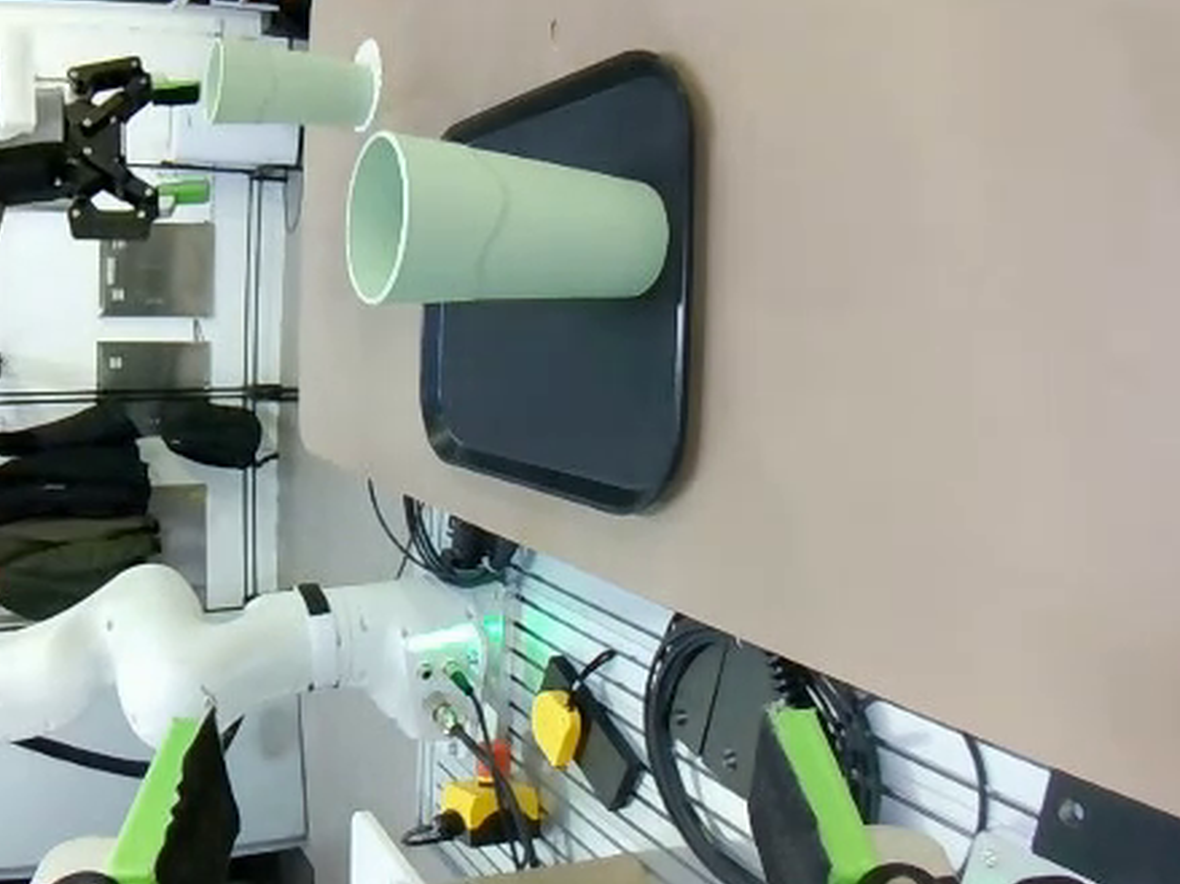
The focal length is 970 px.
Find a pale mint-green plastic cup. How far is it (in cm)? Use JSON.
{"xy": [452, 224], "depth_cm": 44.8}
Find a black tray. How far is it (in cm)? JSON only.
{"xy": [555, 396], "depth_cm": 63.2}
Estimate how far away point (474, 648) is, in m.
1.013
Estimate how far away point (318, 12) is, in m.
1.090
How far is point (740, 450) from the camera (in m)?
0.469
